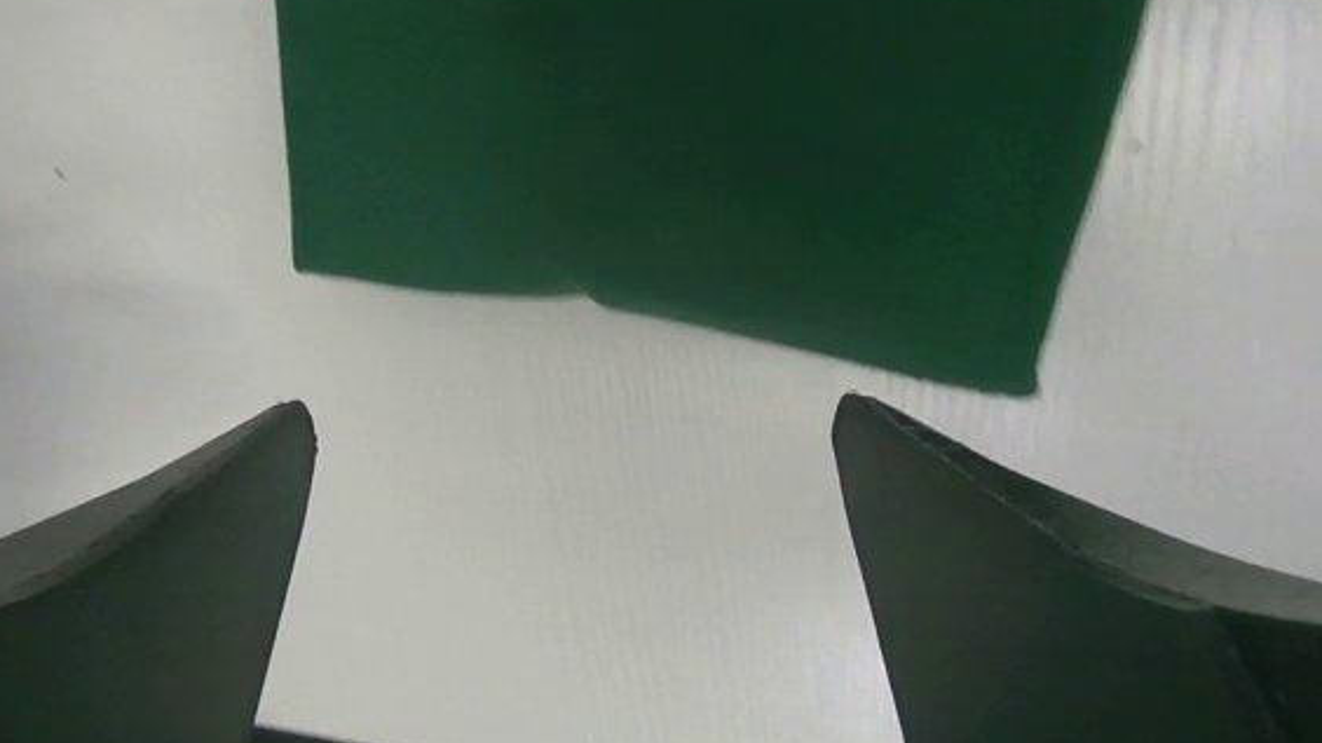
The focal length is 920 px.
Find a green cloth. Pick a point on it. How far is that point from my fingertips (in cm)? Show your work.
Where the fingertips would meet: pixel (570, 422), depth ≈ 14.9 cm
Green cloth: pixel (730, 33), depth ≈ 23.7 cm
Forward = object depth - fingertip depth = 23.7 - 14.9 = 8.8 cm
Right of the fingertips ≈ 4.1 cm
Down from the fingertips ≈ -9.1 cm
Total distance = √(forward² + right² + down²) = √(8.8² + 4.1² + (-9.1)²) = 13.3 cm
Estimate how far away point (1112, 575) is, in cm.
7.7
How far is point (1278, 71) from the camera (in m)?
0.23
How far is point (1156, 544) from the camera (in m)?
0.09
